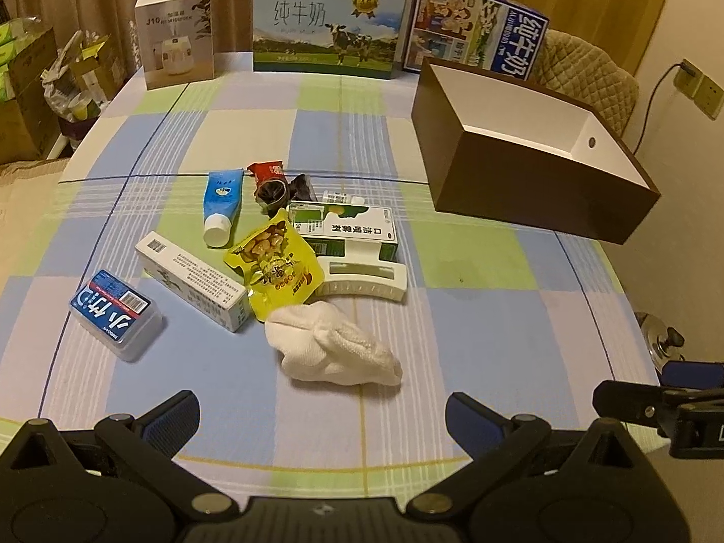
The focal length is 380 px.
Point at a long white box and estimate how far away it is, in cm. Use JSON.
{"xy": [194, 282], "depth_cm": 31.1}
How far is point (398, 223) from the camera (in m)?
0.43
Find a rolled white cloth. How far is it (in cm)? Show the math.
Position in the image: (332, 349)
Endpoints: (266, 337), (387, 348)
Size in pixels = √((387 − 266)² + (348 − 337)²) = 121 px
Actual size ≈ 9.1 cm
Distance = focal length × actual size / size in pixels = 380 × 9.1 / 121 = 28.6 cm
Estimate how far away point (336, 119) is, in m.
0.55
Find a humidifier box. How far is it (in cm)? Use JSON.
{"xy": [176, 38], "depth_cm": 50.7}
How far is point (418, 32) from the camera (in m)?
0.60
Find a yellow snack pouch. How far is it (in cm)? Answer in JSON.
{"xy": [275, 266], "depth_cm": 34.0}
